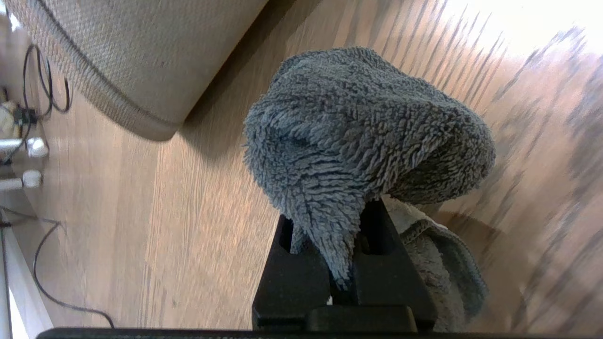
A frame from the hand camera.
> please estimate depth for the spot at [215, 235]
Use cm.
It's 40.4 cm away.
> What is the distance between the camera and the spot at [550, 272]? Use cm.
That's 18.3 cm.
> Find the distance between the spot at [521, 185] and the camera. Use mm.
It's 186 mm away.
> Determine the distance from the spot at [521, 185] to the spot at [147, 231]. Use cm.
About 54.9 cm apart.
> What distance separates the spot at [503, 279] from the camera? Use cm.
About 20.0 cm.
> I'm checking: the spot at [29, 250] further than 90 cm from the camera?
Yes
